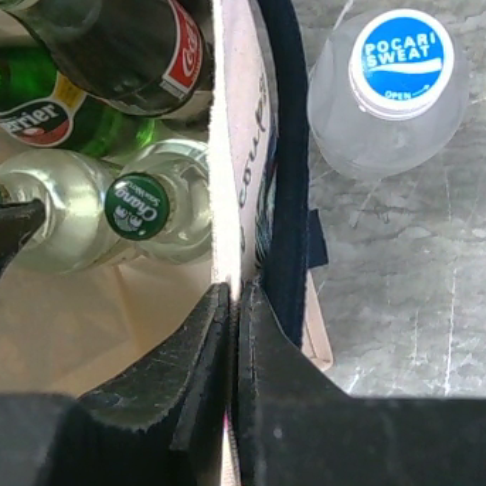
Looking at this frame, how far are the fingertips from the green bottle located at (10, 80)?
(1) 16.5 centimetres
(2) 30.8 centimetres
1
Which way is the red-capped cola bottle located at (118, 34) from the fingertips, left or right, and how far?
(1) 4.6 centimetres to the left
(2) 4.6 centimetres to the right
1
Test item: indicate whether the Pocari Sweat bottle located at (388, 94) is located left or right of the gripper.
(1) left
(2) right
2
